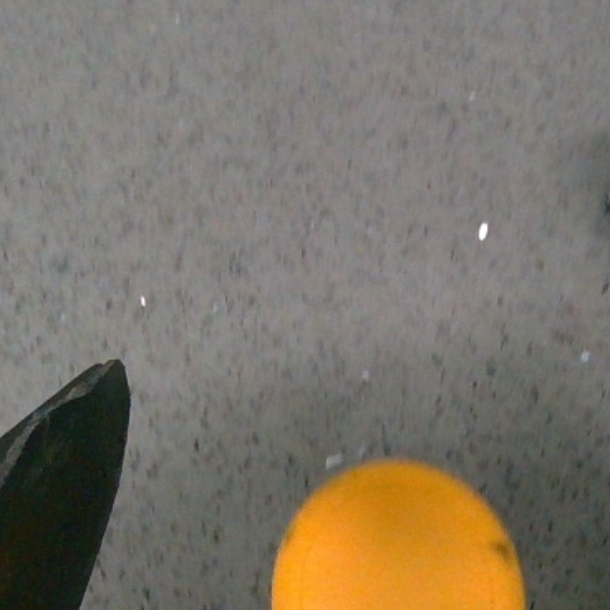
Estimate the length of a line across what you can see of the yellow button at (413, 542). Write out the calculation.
Real size ~ 3.5 cm
Opposite edges: (282, 542), (511, 542)
Size in pixels = 511 - 282 = 229 px
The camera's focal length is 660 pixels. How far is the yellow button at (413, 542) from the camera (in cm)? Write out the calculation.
Depth = focal length * real size / size in pixels = 660 * 3.5 / 229 = 10.1 cm
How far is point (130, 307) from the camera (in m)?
0.212
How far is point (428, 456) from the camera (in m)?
0.178
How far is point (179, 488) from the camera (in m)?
0.180
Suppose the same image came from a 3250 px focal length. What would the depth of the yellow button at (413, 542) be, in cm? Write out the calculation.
Depth = focal length * real size / size in pixels = 3250 * 3.5 / 229 = 49.7 cm
